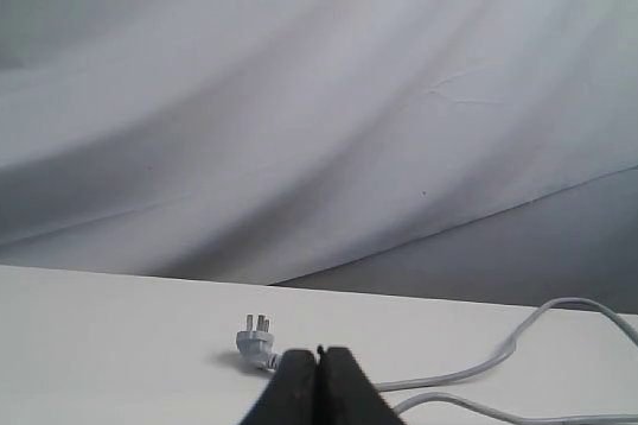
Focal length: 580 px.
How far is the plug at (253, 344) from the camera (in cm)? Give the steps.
True span ≈ 3.3 cm
Opposite edges: (238, 348), (273, 339)
Span in pixels = √((273 − 238)² + (348 − 339)²) = 36 px
Depth = focal length × true span ÷ span in pixels = 580 × 3.3 ÷ 36 = 53.2 cm
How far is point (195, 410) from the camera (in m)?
0.478
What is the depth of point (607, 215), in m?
0.965
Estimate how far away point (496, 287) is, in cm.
100.3
